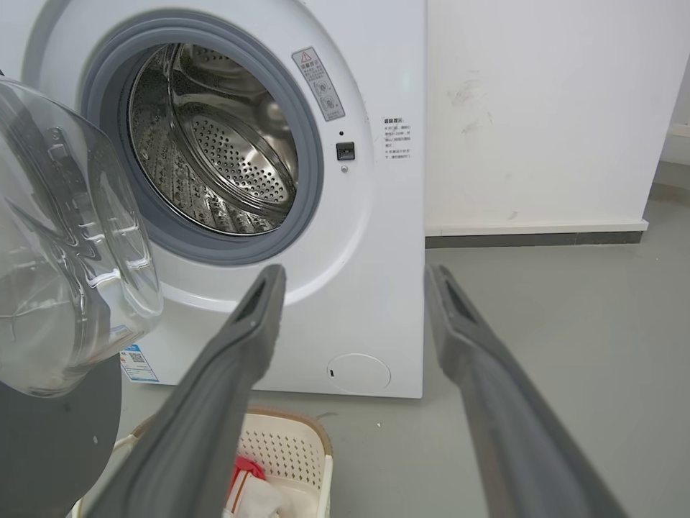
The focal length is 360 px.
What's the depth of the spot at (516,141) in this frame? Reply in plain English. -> Depth: 0.944 meters.
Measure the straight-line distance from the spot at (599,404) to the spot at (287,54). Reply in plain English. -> Best guess: 0.759 meters.
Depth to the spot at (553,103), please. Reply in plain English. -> 0.882 meters, roughly.
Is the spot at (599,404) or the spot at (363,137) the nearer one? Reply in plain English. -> The spot at (363,137) sits closer.
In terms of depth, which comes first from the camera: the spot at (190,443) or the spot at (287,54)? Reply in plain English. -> The spot at (190,443) is nearer the lens.
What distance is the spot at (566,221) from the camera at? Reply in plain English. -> 1.040 meters.
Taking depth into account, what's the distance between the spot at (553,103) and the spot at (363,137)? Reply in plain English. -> Around 0.725 meters, point to point.
